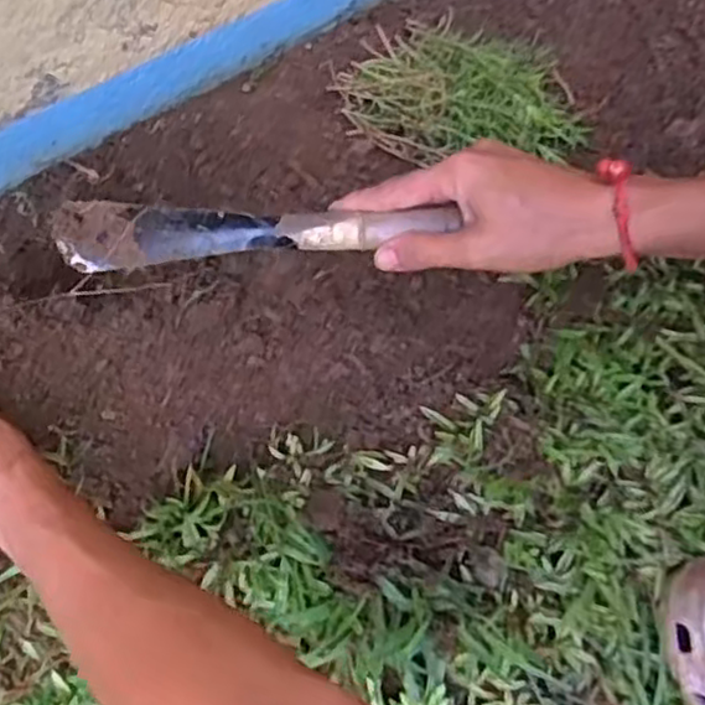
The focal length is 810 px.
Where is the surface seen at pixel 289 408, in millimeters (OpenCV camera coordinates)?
(-45, 35, 552)

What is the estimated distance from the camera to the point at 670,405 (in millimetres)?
563

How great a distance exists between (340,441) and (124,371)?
0.15 meters

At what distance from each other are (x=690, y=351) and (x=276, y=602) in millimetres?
311

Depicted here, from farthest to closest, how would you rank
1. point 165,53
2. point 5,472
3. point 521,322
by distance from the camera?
point 521,322 > point 165,53 > point 5,472

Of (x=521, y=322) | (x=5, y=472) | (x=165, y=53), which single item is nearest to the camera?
(x=5, y=472)

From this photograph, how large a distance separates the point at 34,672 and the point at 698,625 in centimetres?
37.9

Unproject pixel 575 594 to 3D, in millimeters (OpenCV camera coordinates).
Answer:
(128, 139, 534)

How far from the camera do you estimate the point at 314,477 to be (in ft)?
1.72

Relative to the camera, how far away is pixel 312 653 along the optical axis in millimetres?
502

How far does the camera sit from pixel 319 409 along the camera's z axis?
0.55m

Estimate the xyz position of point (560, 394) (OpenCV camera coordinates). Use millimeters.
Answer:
(129, 23, 552)

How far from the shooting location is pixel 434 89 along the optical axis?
565 mm

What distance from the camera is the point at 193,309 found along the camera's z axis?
54.7 cm

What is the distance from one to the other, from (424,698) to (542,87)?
0.40 m

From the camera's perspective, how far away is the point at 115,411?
54.4cm

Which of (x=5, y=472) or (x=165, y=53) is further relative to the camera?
(x=165, y=53)

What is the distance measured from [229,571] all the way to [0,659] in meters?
0.14

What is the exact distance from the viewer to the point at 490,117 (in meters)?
0.56

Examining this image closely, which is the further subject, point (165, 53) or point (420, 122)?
point (420, 122)

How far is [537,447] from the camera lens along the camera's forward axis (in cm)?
54.1

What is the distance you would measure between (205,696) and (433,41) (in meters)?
0.47
